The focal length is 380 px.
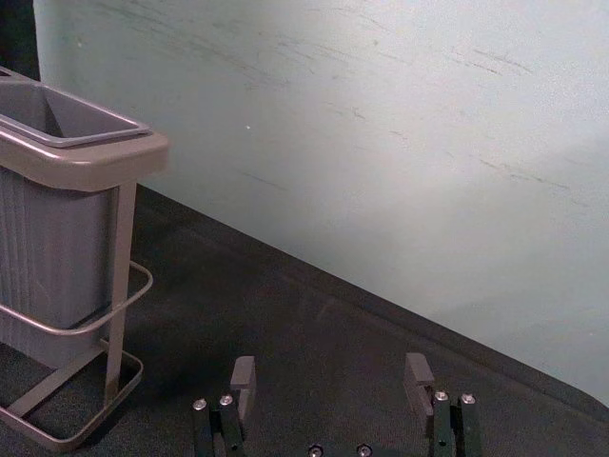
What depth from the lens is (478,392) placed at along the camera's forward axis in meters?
0.34

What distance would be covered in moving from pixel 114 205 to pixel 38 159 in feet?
0.13

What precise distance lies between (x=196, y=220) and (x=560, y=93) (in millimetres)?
546

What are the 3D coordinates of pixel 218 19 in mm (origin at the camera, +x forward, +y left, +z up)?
(657, 151, 371)

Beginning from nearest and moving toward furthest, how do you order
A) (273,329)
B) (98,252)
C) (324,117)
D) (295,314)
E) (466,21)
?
(98,252)
(273,329)
(295,314)
(466,21)
(324,117)

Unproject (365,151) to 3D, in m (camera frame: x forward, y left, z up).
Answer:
(0.659, -0.109, 0.136)

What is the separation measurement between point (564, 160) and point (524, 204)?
8.5cm

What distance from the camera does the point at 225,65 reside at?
26.87 inches

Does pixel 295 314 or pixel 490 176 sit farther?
pixel 490 176

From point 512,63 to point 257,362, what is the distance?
554 millimetres

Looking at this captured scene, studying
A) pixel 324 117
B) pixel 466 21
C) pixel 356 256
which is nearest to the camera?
pixel 466 21

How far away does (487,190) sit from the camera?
2.037 feet

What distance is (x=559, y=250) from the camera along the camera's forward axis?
0.62 metres

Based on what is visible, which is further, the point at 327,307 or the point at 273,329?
the point at 327,307

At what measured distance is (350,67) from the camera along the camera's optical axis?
2.029 ft

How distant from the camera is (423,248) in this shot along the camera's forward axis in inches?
27.15

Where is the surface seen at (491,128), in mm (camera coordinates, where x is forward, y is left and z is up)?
(587, -296, 160)

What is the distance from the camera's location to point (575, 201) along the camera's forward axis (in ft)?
1.93

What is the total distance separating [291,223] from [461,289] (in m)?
0.35

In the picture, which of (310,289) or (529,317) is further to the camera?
(529,317)

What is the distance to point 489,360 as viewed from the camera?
0.38 meters

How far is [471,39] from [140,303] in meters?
0.57

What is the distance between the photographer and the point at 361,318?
1.238 ft
